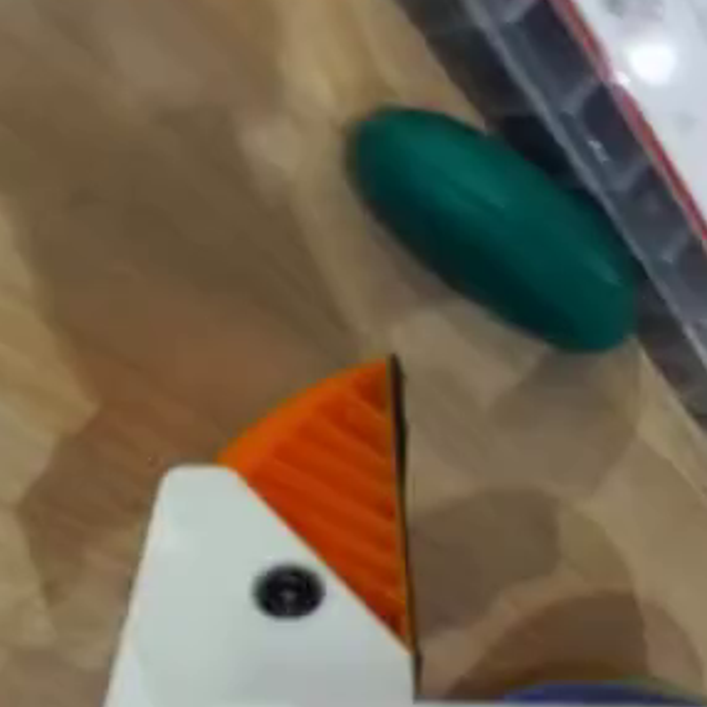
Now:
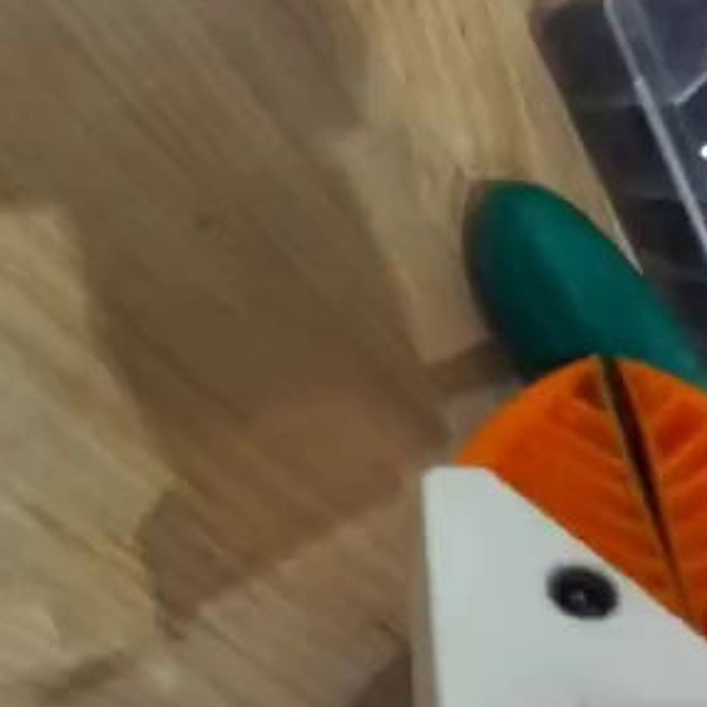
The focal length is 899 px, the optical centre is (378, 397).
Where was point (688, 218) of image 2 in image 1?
[550, 135]
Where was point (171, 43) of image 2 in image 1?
[16, 32]
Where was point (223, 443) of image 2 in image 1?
[133, 401]
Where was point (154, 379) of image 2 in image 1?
[55, 350]
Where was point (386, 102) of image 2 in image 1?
[239, 59]
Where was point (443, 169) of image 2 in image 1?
[307, 115]
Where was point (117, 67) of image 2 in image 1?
out of view
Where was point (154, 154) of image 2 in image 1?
[17, 140]
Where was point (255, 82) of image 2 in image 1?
[105, 58]
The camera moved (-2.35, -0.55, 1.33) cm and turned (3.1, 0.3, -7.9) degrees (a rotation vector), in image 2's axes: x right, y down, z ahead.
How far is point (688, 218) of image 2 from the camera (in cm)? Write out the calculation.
In image 1: (550, 135)
Lens distortion: small
Without the rotation = (550, 135) rotated by (-3.1, -0.3, 7.9) degrees = (573, 212)
Disparity in x = 573 - 688 = -115 px
Pixels from centre = 573 - 378 = 195 px
Depth = (focal length · move right - pixels from centre · move ahead) / disparity = (899 · (-2.35) - 195 · 1.33) / (-115) = (-2112.65 - 259.35) / (-115) = -2372 / (-115) = 20.6 cm
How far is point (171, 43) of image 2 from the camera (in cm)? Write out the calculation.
In image 1: (16, 32)
Lens distortion: small
Without the rotation = (16, 32) rotated by (-3.1, -0.3, 7.9) degrees = (68, 41)
Disparity in x = 68 - 171 = -103 px
Pixels from centre = 68 - 378 = -310 px
Depth = (focal length · move right - pixels from centre · move ahead) / disparity = (899 · (-2.35) - (-310) · 1.33) / (-103) = (-2112.65 - (-412.3)) / (-103) = -1700.35 / (-103) = 16.5 cm
